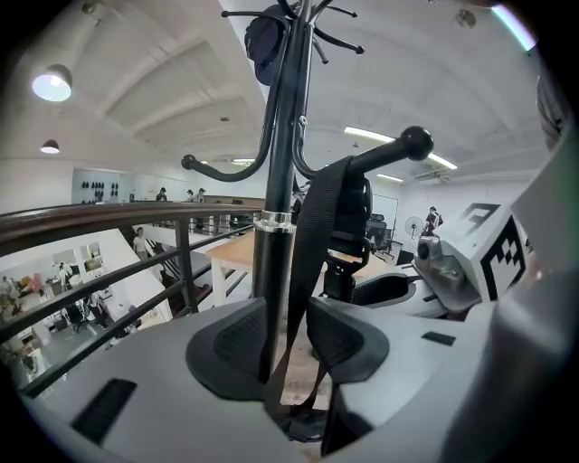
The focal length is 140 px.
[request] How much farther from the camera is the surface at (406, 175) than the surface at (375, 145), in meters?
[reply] About 0.99 metres.
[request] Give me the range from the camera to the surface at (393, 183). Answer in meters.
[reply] About 4.91 metres.
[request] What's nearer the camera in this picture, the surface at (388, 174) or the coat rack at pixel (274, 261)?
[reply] The coat rack at pixel (274, 261).
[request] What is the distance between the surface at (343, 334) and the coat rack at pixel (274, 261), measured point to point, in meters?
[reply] About 0.09 metres.
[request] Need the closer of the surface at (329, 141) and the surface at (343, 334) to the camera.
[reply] The surface at (343, 334).
